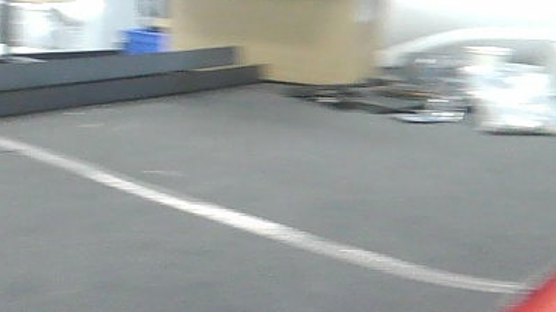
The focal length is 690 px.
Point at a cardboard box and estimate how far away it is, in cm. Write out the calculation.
Position in the image: (301, 21)
Edges: (170, 19), (379, 26)
Span in pixels = sqrt((379 - 170)**2 + (26 - 19)**2) = 209 px
Physical span ~ 44.8 cm
Distance = focal length * physical span / span in pixels = 690 * 44.8 / 209 = 147.9 cm
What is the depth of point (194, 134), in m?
0.914
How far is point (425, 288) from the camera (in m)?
0.509
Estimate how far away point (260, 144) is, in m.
0.883
